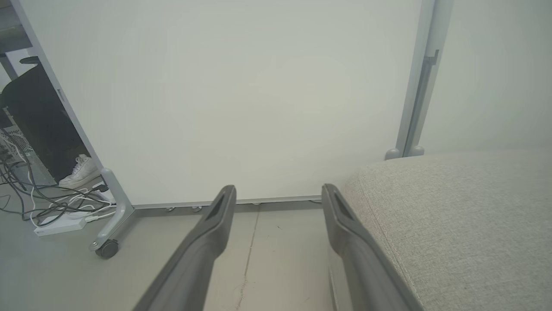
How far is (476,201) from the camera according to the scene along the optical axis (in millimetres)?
249

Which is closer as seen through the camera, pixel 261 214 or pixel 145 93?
pixel 145 93

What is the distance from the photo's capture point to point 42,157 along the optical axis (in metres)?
1.037

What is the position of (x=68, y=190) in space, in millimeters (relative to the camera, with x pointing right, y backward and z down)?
(-1133, -1115, 92)

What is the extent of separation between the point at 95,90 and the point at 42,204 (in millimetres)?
867

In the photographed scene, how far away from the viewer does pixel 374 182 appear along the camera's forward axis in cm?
34.6

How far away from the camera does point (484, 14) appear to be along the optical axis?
0.474 metres

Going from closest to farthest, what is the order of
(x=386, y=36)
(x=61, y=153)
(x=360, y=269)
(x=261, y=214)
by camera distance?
(x=360, y=269) < (x=386, y=36) < (x=261, y=214) < (x=61, y=153)

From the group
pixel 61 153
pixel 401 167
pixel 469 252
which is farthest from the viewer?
pixel 61 153

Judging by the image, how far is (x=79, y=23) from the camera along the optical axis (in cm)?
49.9

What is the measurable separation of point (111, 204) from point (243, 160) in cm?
73.0

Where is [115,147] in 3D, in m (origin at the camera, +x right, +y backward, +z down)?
(-0.526, -0.682, -0.084)

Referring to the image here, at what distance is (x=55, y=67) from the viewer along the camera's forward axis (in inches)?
21.83

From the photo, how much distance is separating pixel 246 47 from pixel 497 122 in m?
0.769

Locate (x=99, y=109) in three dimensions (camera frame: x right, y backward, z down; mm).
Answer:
(-527, -616, -190)

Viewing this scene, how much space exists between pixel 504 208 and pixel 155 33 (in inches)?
29.15

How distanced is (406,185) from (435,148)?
484 millimetres

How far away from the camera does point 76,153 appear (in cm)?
116.8

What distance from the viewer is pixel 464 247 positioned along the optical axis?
0.206m

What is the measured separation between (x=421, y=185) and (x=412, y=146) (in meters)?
0.435

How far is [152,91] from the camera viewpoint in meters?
0.588

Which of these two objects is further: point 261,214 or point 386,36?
point 261,214
